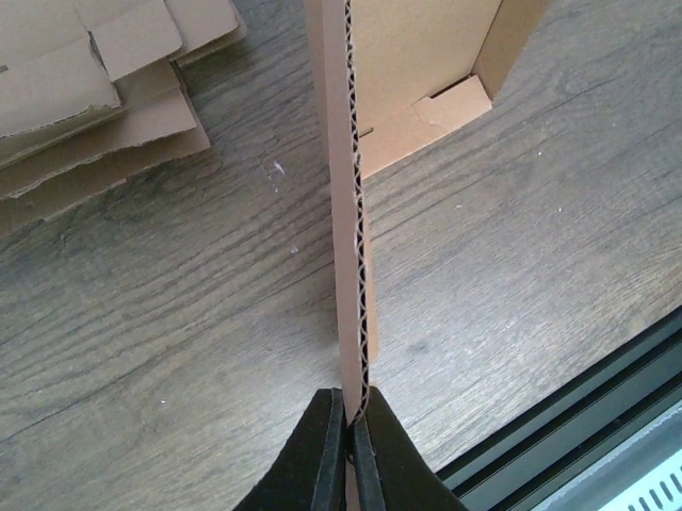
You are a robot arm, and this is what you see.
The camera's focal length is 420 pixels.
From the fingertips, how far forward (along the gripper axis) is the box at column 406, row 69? 212 millimeters
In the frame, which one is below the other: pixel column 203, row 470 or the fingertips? pixel column 203, row 470
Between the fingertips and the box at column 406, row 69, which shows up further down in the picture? the fingertips
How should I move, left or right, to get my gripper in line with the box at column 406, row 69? right
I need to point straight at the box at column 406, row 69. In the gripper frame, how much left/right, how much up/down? 37 millimeters right, 70 millimeters up
